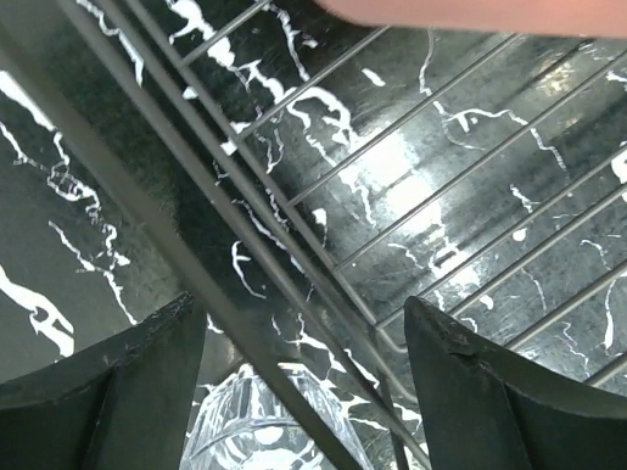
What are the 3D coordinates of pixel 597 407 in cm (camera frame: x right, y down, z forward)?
(4.0, 2.5, 6.6)

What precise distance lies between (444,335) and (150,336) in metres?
0.068

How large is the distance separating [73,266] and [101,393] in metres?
0.135

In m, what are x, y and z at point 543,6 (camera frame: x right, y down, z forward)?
(0.041, -0.041, 0.085)

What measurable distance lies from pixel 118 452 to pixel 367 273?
0.141m

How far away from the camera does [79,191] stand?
188mm

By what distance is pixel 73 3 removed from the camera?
0.172m

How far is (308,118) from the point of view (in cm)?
19.1

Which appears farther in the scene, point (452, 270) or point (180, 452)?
point (452, 270)

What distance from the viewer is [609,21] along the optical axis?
7.9 centimetres

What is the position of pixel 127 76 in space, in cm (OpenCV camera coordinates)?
(-7.0, -6.0, 18.0)

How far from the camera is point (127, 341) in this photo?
103 mm

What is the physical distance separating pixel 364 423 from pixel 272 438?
0.147ft

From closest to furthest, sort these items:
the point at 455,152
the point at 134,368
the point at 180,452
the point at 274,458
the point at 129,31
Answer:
the point at 134,368 → the point at 180,452 → the point at 129,31 → the point at 455,152 → the point at 274,458

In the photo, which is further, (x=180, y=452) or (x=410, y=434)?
(x=410, y=434)

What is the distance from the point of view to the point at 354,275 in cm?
20.9

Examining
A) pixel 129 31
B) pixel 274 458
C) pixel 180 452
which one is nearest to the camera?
pixel 180 452

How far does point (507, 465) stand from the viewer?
75 mm

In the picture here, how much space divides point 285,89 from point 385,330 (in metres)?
0.114

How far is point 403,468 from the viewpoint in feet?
0.771

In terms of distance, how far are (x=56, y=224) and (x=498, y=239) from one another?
0.187m

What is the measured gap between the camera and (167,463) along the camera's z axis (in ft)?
0.361

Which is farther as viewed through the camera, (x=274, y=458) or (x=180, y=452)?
(x=274, y=458)
